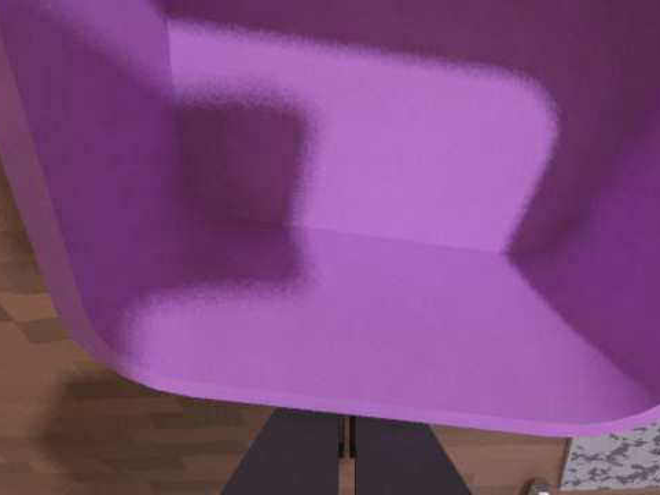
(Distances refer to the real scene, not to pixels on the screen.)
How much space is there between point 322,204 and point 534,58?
0.058 metres

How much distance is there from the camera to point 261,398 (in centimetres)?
8.9

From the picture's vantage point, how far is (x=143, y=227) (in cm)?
9.7

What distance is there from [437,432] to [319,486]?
0.133 meters

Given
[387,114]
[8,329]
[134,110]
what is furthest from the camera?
[8,329]

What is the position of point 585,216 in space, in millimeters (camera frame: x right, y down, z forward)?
(64, -8, 118)

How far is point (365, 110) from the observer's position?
105mm

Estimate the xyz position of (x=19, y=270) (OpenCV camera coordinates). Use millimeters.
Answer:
(-98, 7, 151)

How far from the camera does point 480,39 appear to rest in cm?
9.4

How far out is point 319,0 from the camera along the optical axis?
92mm

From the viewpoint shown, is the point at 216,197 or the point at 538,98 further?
the point at 216,197

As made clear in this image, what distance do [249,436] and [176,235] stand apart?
13.3 cm

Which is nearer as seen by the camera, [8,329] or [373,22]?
[373,22]

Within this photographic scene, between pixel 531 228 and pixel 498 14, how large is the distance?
55 millimetres

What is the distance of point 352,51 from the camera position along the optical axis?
0.319ft

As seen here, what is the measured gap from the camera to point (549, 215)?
12.0 cm

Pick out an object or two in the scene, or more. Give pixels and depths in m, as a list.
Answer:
- bin (398, 197): 0.119 m

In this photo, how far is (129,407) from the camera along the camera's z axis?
199 millimetres
